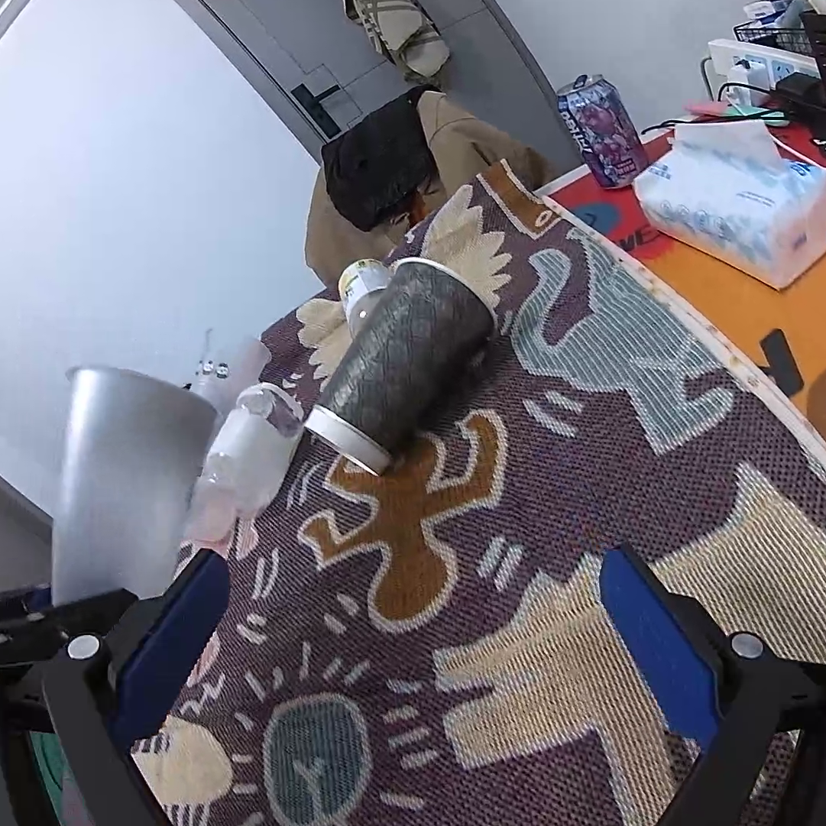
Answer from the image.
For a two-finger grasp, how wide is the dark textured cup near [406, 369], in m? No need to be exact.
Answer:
0.07 meters
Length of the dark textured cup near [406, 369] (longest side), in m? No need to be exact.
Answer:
0.13 meters
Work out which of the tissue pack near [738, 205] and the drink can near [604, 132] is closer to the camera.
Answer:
The tissue pack
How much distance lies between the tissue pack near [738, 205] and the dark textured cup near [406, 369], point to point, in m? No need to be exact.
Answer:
0.24 meters
